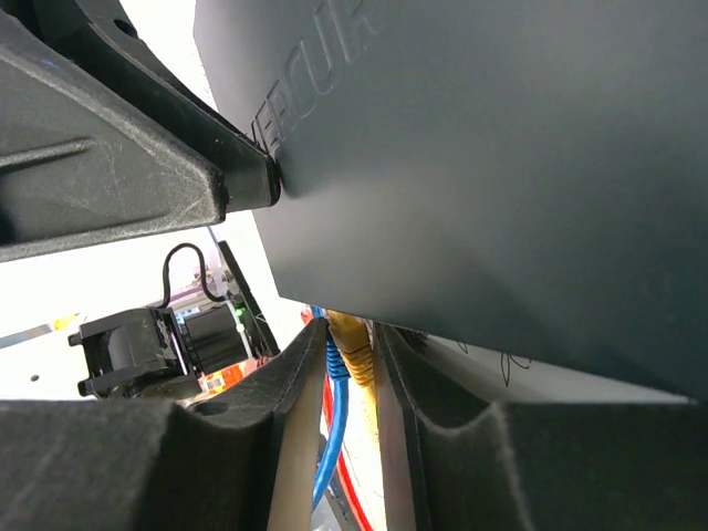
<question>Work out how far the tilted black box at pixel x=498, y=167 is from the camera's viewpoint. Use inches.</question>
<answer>2 in</answer>
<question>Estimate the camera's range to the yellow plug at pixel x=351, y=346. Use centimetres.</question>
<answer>14 cm</answer>
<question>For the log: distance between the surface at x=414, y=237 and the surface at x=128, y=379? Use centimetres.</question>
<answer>35 cm</answer>
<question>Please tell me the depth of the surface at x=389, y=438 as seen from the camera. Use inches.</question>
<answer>3 in</answer>
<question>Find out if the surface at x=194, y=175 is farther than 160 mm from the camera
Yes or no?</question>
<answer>No</answer>
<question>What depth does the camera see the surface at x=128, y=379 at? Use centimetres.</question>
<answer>35 cm</answer>
